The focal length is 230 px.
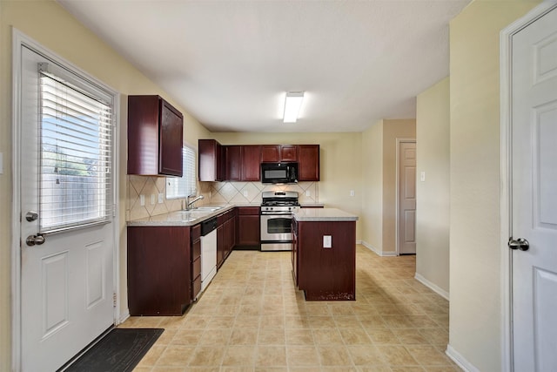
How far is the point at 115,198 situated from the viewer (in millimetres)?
2084

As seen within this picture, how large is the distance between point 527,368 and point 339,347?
3.48 ft

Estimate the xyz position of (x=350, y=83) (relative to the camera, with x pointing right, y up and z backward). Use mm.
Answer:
(831, 1189, -2713)

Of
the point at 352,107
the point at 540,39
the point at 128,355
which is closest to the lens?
the point at 540,39

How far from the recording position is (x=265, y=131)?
5.06 meters

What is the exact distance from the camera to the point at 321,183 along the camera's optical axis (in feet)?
17.2

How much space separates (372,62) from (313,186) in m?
3.22

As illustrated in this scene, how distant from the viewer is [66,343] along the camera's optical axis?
1611mm

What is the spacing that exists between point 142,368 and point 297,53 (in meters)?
2.72

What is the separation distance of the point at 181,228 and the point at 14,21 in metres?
1.74

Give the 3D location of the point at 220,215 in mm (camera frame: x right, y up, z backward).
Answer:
(-893, -456, -3615)

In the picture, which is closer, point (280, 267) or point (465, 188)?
point (465, 188)

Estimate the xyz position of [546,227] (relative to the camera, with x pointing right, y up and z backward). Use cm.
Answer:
(131, -20, -115)

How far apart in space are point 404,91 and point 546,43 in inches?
75.2

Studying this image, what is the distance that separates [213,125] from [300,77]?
2.50 meters

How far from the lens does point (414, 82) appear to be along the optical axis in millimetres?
2688

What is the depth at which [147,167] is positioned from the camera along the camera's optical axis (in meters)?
2.24

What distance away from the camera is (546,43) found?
3.72 feet

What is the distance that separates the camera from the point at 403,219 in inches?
167

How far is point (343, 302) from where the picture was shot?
254 cm

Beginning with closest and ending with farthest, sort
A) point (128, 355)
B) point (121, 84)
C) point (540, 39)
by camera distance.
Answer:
point (540, 39), point (128, 355), point (121, 84)

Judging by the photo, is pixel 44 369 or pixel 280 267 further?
pixel 280 267

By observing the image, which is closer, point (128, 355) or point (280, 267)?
point (128, 355)
